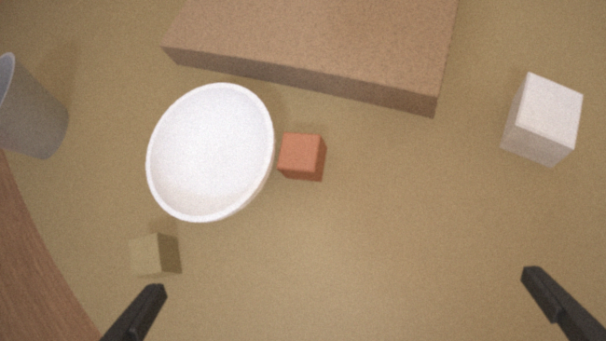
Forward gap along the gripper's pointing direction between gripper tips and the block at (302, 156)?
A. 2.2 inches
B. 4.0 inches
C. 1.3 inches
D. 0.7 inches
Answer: B
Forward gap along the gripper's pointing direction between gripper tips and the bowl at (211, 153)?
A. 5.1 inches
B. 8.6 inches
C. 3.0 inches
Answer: A
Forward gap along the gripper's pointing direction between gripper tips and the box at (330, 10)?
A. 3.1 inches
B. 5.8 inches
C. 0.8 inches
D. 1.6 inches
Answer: B
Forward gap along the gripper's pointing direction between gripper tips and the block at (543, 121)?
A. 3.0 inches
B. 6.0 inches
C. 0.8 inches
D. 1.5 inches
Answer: A
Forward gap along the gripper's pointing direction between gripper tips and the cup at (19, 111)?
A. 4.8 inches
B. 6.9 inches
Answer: A
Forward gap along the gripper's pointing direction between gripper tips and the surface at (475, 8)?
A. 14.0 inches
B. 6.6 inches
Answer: B
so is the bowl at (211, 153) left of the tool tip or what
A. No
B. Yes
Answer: B
